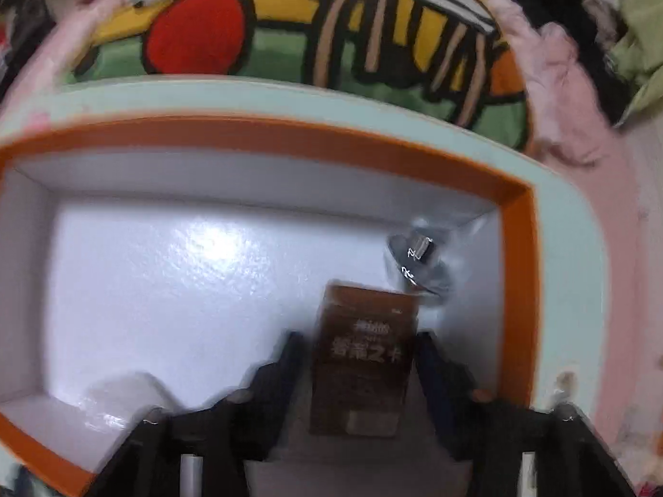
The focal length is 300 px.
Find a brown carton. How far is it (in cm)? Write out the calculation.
Pixel: (362, 359)
Edges: (312, 356), (411, 369)
Apparent span = √((411 − 312)² + (369 − 356)²) = 100 px
Physical span ≈ 3.8 cm
Distance from the camera = focal length × physical span / apparent span = 300 × 3.8 / 100 = 11.4 cm
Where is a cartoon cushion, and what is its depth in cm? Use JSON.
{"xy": [310, 28], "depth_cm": 12.2}
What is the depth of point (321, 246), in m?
0.14
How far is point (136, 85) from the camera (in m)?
0.12
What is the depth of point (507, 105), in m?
0.16
